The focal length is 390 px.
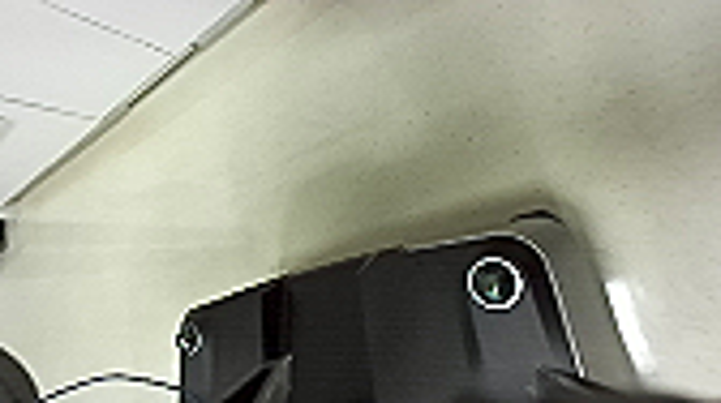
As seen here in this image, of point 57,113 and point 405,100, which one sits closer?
point 405,100

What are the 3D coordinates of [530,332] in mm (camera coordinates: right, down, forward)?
(166, 128, 377)

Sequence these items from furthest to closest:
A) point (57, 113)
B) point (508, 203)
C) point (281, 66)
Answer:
point (57, 113), point (281, 66), point (508, 203)

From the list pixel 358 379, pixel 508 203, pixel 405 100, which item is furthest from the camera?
pixel 405 100

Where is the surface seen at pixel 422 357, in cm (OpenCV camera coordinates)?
(7.1, 17.6, 43.4)

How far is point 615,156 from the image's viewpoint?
59.4 cm

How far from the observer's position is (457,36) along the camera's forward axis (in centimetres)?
75.8

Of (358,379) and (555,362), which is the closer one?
(555,362)

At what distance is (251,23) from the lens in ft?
3.585

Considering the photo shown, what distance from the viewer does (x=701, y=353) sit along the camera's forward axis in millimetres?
515

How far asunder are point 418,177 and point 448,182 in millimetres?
64

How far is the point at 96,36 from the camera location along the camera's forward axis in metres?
0.942

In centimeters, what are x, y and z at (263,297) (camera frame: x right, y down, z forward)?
(-15.1, 15.3, 61.2)

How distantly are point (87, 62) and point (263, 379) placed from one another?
47.79 inches

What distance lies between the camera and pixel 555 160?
2.100 feet

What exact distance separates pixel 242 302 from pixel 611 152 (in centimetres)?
62.7

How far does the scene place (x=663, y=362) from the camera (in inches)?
21.05

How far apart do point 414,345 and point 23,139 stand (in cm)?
147.8

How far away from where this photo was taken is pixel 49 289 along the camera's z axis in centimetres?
171.5

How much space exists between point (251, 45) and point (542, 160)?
2.745 feet

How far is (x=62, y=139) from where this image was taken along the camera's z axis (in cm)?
135.1

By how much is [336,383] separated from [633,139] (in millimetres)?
565
